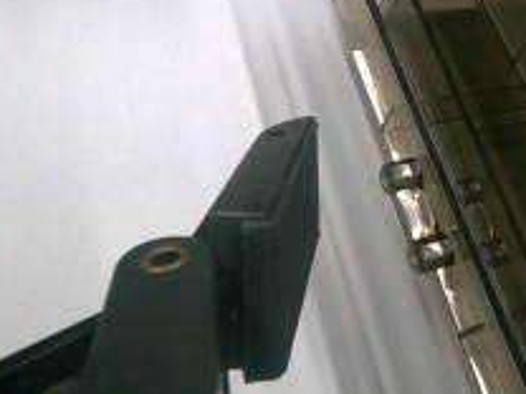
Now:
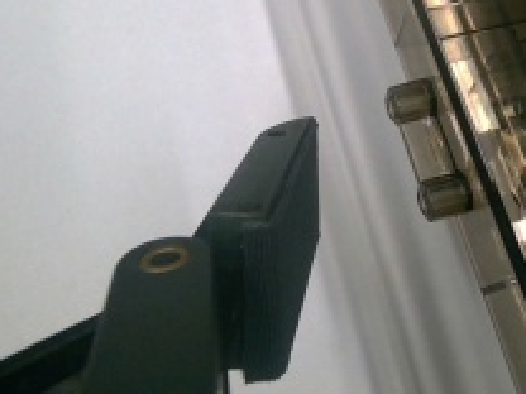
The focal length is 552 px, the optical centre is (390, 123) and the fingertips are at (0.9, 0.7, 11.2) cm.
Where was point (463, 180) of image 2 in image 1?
[446, 240]
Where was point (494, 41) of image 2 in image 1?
[450, 132]
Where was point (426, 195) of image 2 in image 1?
[417, 252]
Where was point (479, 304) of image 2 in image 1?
[452, 349]
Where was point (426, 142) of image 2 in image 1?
[414, 209]
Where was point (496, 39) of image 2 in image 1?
[453, 130]
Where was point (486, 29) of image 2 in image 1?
[448, 121]
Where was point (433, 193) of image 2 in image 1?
[423, 249]
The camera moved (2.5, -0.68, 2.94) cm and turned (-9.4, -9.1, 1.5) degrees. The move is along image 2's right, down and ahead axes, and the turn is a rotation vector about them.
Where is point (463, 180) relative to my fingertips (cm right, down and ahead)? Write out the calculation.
Same point in image 1: (446, 240)
Lens distortion: small
Without the rotation = (446, 240) rotated by (9.4, 9.1, -1.5) degrees = (537, 147)
Parallax in x = 537 - 463 = 74 px
Pixels from centre = 537 - 390 = 147 px
Depth = (focal length * move right - pixels from centre * move ahead) / parallax = (552 * 2.5 - 147 * 2.94) / 74 = (1380 - 432.18) / 74 = 947.82 / 74 = 12.8 cm
Right of the camera = (x - centre x) * depth / focal length = (463 - 390) * 12.8 / 552 = 1.7 cm
Down from the camera = (y - centre y) * depth / focal length = (180 - 123) * 12.8 / 552 = 1.3 cm
Offset = (right, down, depth) - fingertips = (1.7, 1.3, 12.8) - (0.9, 0.7, 11.2) = (0.8, 0.6, 1.6) cm
Between the fingers? maybe
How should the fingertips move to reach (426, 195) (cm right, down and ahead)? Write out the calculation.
Same point in image 1: (417, 252)
Lens distortion: small
Without the rotation = (417, 252) rotated by (9.4, 9.1, -1.5) degrees = (507, 159)
Parallax in x = 507 - 426 = 81 px
Pixels from centre = 507 - 390 = 117 px
Depth = (focal length * move right - pixels from centre * move ahead) / parallax = (552 * 2.5 - 117 * 2.94) / 81 = (1380 - 343.98) / 81 = 1036.02 / 81 = 12.8 cm
Right of the camera = (x - centre x) * depth / focal length = (426 - 390) * 12.8 / 552 = 0.8 cm
Down from the camera = (y - centre y) * depth / focal length = (195 - 123) * 12.8 / 552 = 1.7 cm
Offset = (right, down, depth) - fingertips = (0.8, 1.7, 12.8) - (0.9, 0.7, 11.2) = (-0.1, 1.0, 1.6) cm
Between the fingers? maybe
